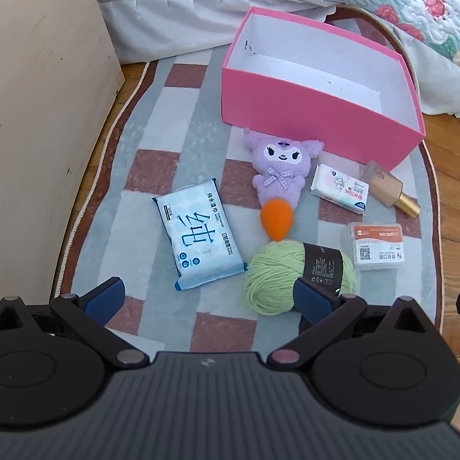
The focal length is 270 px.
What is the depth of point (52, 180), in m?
0.289
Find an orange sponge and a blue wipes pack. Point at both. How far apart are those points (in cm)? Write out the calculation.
Orange sponge: at (277, 216), depth ≈ 29.0 cm
Blue wipes pack: at (206, 253), depth ≈ 29.5 cm
Difference in the image plane ≈ 8.9 cm
Depth difference = 29.5 − 29.0 = 0.5 cm
Total distance = √(difference in the image plane² + depth difference²) = √(8.9² + 0.5²) = 8.9 cm
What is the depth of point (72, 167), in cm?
33.0
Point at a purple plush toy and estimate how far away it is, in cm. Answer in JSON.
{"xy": [281, 162], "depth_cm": 31.3}
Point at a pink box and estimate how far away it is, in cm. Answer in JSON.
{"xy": [328, 85], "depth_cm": 40.4}
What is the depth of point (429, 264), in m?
0.294
